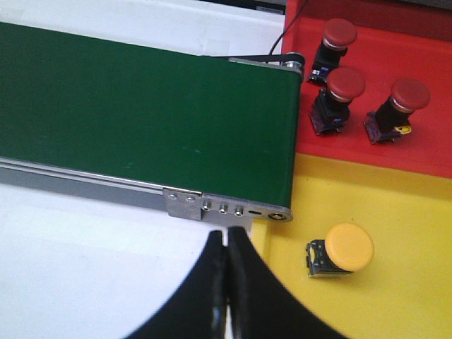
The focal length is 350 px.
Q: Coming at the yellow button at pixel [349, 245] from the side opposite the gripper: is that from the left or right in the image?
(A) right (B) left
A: A
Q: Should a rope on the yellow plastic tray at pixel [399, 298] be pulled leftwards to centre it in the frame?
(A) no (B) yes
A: B
